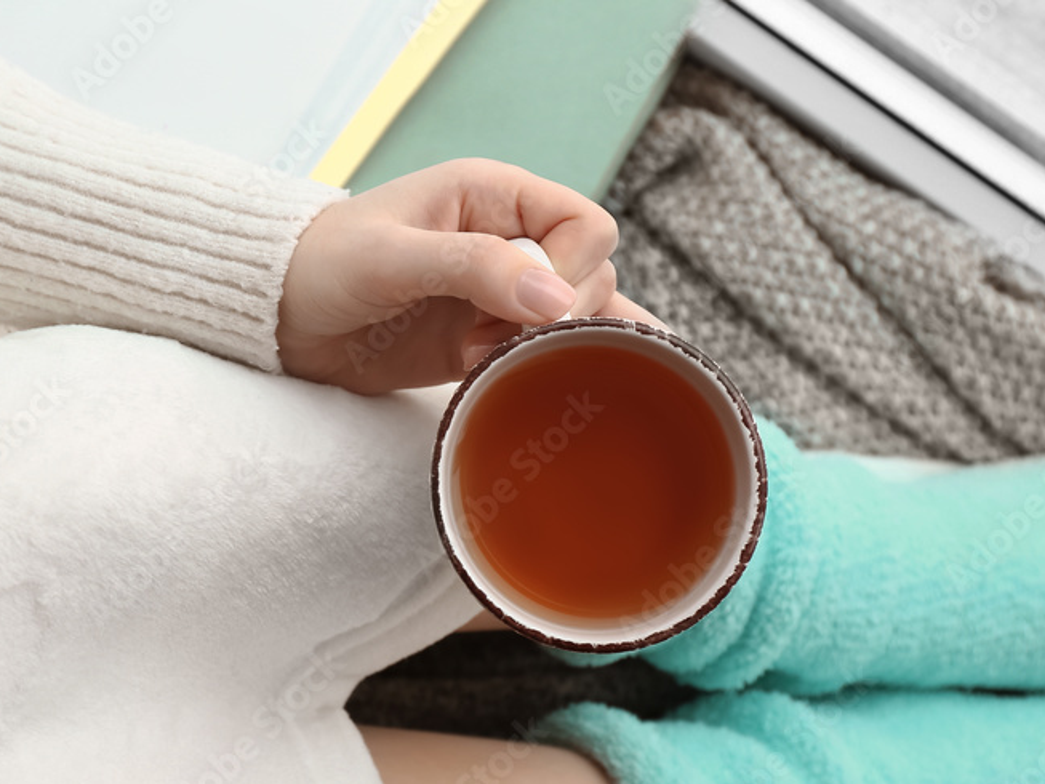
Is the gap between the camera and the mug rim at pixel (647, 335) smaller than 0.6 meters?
yes

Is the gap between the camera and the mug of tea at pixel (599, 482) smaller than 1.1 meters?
yes

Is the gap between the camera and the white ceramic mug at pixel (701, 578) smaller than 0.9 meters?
yes

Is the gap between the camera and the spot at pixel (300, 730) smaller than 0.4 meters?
no

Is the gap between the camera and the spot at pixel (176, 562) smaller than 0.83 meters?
yes

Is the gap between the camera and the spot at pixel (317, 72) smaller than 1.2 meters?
yes

